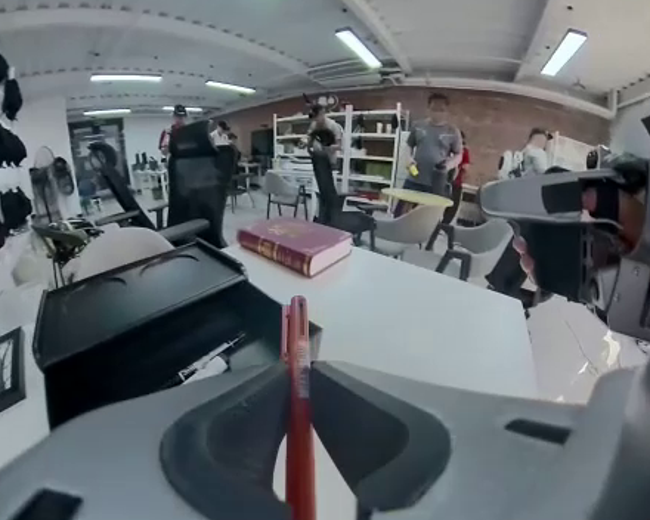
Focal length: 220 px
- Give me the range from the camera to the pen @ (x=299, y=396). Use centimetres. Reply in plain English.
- 9.9 cm, roughly.
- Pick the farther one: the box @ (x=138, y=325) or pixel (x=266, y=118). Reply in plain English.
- Pixel (x=266, y=118) is farther.
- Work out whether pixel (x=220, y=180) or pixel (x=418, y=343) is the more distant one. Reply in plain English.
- Pixel (x=220, y=180) is farther.
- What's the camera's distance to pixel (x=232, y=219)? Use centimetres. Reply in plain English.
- It's 313.5 cm away.
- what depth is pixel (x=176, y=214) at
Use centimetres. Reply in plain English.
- Roughly 101.8 cm from the viewpoint.
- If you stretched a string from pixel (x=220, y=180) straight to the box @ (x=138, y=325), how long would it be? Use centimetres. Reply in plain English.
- Best guess: 90.0 cm.
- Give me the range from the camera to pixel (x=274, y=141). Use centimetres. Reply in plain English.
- 466.5 cm.
